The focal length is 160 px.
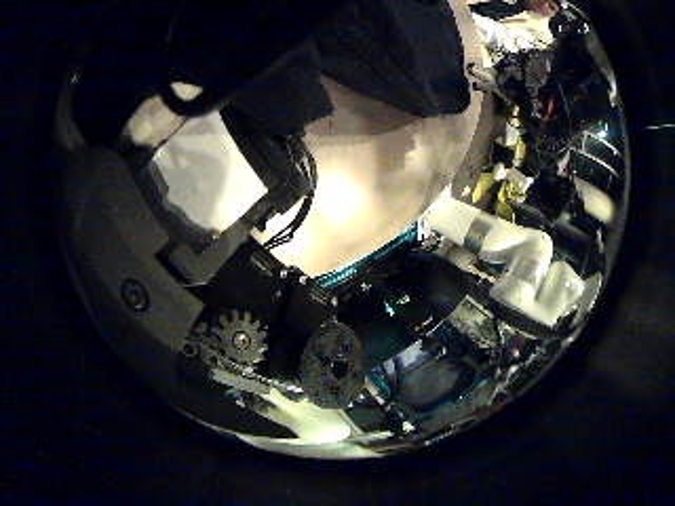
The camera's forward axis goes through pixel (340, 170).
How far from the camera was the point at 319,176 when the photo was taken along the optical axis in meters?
0.166

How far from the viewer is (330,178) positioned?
0.172 meters

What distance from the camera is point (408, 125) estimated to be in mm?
197

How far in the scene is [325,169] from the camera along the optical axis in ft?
0.549

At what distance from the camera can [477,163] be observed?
1.836 m

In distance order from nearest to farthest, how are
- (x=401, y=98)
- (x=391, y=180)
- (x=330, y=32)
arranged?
(x=330, y=32)
(x=401, y=98)
(x=391, y=180)

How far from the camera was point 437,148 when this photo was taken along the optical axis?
0.235 metres

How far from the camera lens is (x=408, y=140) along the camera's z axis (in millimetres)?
204

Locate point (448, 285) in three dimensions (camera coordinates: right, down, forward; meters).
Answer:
(0.247, 0.263, 0.265)

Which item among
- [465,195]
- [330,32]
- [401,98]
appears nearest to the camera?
[330,32]

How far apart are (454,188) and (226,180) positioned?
218.0 cm

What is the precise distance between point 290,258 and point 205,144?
0.158 m

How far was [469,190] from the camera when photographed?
187.3cm

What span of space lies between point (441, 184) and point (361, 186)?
7.09 inches

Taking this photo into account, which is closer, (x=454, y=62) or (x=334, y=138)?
(x=334, y=138)

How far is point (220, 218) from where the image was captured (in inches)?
5.27

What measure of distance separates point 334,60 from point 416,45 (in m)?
0.129

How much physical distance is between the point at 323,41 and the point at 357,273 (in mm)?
419

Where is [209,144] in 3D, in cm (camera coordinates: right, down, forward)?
(-11.5, -2.3, 11.6)

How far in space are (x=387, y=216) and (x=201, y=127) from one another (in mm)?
246

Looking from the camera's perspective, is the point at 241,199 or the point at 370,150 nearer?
the point at 241,199

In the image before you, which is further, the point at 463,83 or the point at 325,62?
the point at 463,83

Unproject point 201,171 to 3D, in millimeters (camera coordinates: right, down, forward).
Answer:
(-127, 1, 117)
